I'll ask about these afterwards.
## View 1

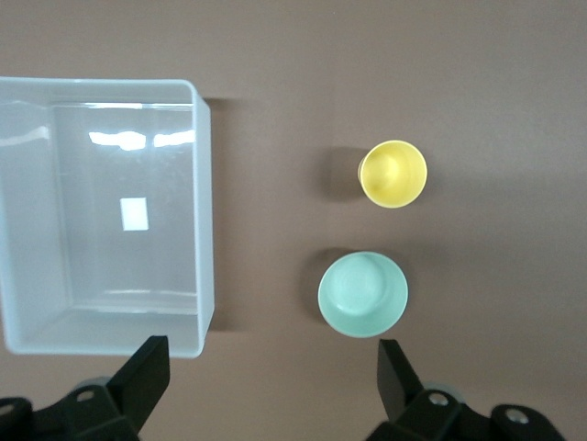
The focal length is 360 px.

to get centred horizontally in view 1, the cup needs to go left.
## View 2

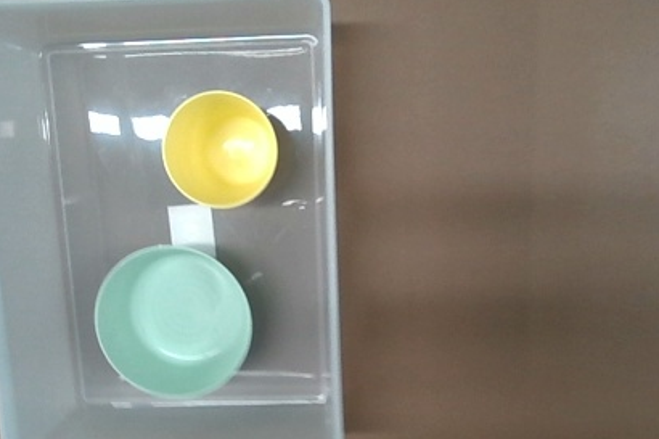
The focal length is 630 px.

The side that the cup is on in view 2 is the left.
